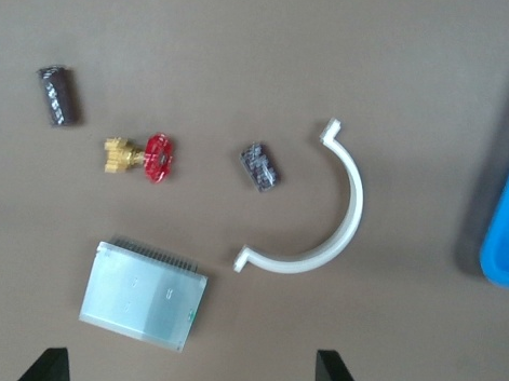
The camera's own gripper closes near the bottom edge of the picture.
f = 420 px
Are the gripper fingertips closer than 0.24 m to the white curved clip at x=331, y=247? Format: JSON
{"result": false}

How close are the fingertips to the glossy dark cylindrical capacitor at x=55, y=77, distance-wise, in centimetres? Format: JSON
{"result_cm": 38.9}

